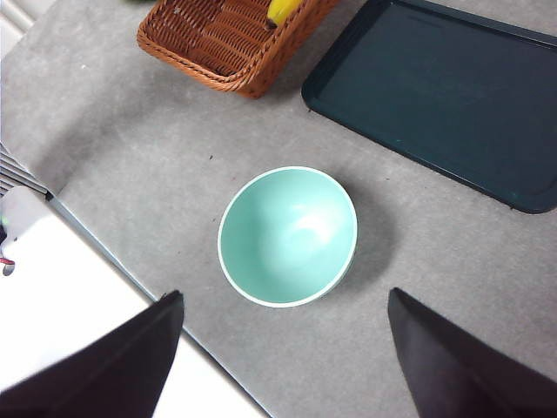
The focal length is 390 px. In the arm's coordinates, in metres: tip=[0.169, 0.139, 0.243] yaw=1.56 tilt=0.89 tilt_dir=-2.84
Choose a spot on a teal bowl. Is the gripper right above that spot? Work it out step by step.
Teal bowl: at (289, 228)
Spot straight below the gripper: (384, 364)
Gap right in the picture ≈ -0.074 m
Gap up in the picture ≈ 0.120 m
Picture right, in the arm's axes = (cos(yaw), sin(yaw)) = (cos(1.56), sin(1.56)) = (0.011, 1.000)
Picture up, in the arm's axes = (-sin(yaw), cos(yaw)) = (-1.000, 0.011)
Move = gap right × picture right + gap up × picture up = -0.074 × (0.011, 1.000) + 0.120 × (-1.000, 0.011) = (-0.121, -0.073) m
Target = tip + move = (0.169, 0.139) + (-0.121, -0.073) = (0.048, 0.066) m
Distance to move = √((-0.121)² + (-0.073)²) = 0.141 m
Lined up (within 0.02 m)? 0.141 ≥ 0.02, so no
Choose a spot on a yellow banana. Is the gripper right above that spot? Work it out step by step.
Yellow banana: at (273, 21)
Spot straight below the gripper: (384, 364)
Gap right in the picture ≈ -0.073 m
Gap up in the picture ≈ 0.344 m
Picture right, in the arm's axes = (cos(yaw), sin(yaw)) = (cos(1.56), sin(1.56)) = (0.011, 1.000)
Picture up, in the arm's axes = (-sin(yaw), cos(yaw)) = (-1.000, 0.011)
Move = gap right × picture right + gap up × picture up = -0.073 × (0.011, 1.000) + 0.344 × (-1.000, 0.011) = (-0.345, -0.069) m
Target = tip + move = (0.169, 0.139) + (-0.345, -0.069) = (-0.176, 0.070) m
Distance to move = √((-0.345)² + (-0.069)²) = 0.352 m
Lined up (within 0.02 m)? 0.352 ≥ 0.02, so no
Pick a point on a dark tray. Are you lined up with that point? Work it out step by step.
Dark tray: at (451, 87)
Spot straight below the gripper: (384, 364)
Gap right in the picture ≈ 0.090 m
Gap up in the picture ≈ 0.243 m
Picture right, in the arm's axes = (cos(yaw), sin(yaw)) = (cos(1.56), sin(1.56)) = (0.011, 1.000)
Picture up, in the arm's axes = (-sin(yaw), cos(yaw)) = (-1.000, 0.011)
Move = gap right × picture right + gap up × picture up = 0.090 × (0.011, 1.000) + 0.243 × (-1.000, 0.011) = (-0.242, 0.093) m
Target = tip + move = (0.169, 0.139) + (-0.242, 0.093) = (-0.073, 0.232) m
Distance to move = √((-0.242)² + 0.093²) = 0.259 m
Lined up (within 0.02 m)? 0.259 ≥ 0.02, so no
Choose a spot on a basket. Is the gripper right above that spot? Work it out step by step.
Basket: at (218, 41)
Spot straight below the gripper: (384, 364)
Gap right in the picture ≈ -0.160 m
Gap up in the picture ≈ 0.378 m
Picture right, in the arm's axes = (cos(yaw), sin(yaw)) = (cos(1.56), sin(1.56)) = (0.011, 1.000)
Picture up, in the arm's axes = (-sin(yaw), cos(yaw)) = (-1.000, 0.011)
Move = gap right × picture right + gap up × picture up = -0.160 × (0.011, 1.000) + 0.378 × (-1.000, 0.011) = (-0.380, -0.156) m
Target = tip + move = (0.169, 0.139) + (-0.380, -0.156) = (-0.211, -0.017) m
Distance to move = √((-0.380)² + (-0.156)²) = 0.411 m
Lined up (within 0.02 m)? 0.411 ≥ 0.02, so no
